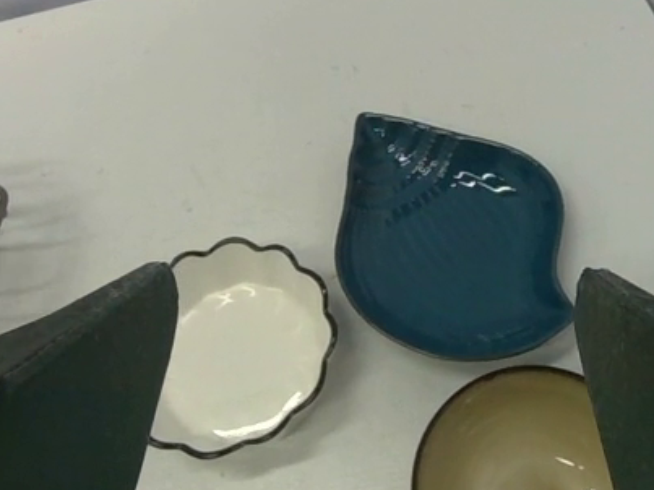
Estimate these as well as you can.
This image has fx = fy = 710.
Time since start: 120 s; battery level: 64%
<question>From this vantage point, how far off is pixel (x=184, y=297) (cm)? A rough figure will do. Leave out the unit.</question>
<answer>49</answer>
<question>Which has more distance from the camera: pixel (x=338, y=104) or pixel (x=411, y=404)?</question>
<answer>pixel (x=338, y=104)</answer>
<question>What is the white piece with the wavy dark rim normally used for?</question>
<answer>Holding or serving food</answer>
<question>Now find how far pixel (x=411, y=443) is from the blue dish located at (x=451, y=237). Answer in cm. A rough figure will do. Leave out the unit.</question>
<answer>14</answer>
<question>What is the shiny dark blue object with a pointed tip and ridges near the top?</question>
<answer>A shell-shaped dish</answer>
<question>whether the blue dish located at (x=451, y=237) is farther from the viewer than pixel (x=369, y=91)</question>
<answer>Nope</answer>
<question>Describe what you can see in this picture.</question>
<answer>Three pieces of glazed tableware sit on a white surface: a blue shell-shaped dish, a white dish with a scalloped dark rim, and a tan round bowl that is partly cut off at the bottom. Two dark gripper fingers reach in from the left and right edges.</answer>
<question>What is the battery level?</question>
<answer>64%</answer>
